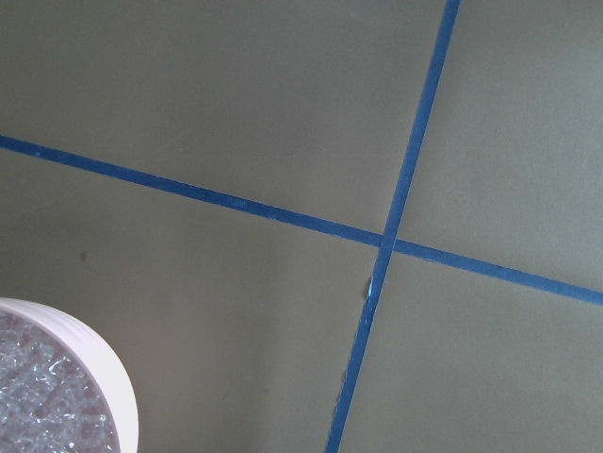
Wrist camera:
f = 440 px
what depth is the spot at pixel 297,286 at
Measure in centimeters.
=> Depth: 34.8 cm.
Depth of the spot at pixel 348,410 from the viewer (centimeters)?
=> 34.9 cm or so.
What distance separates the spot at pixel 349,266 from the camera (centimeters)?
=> It's 34.6 cm away.
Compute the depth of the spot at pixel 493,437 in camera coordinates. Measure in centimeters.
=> About 34.6 cm from the camera.
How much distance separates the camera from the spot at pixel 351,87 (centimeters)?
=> Looks like 34.3 cm.
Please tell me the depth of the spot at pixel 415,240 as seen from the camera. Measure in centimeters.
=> Somewhere near 34.4 cm.
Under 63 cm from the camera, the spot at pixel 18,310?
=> yes
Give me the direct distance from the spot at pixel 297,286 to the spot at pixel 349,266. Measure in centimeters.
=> Roughly 4.4 cm in a straight line.
